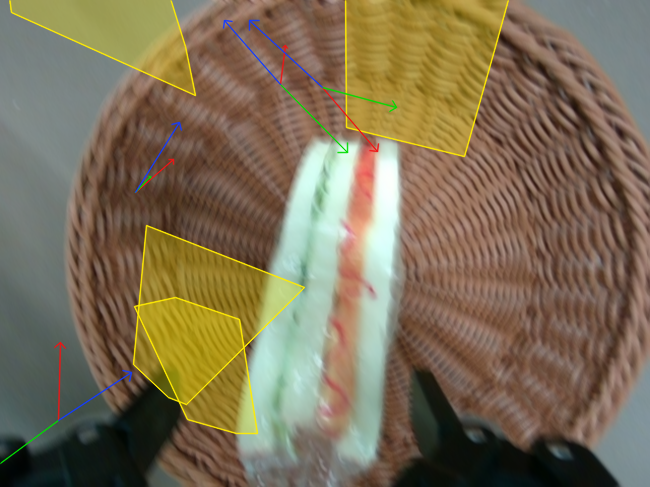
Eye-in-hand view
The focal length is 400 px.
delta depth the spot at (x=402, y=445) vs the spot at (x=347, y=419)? 11.2 cm
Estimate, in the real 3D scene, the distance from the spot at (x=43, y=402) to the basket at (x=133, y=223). 16.5 cm
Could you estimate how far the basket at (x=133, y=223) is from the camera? 22.1 cm
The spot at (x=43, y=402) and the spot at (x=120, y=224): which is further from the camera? the spot at (x=43, y=402)
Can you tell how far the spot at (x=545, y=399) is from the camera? 21.3 cm
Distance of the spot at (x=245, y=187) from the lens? 23.3 cm
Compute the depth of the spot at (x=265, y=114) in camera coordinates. 22.7 cm
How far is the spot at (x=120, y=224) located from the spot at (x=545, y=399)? 25.0 cm
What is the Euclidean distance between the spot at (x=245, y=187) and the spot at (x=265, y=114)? 4.4 cm
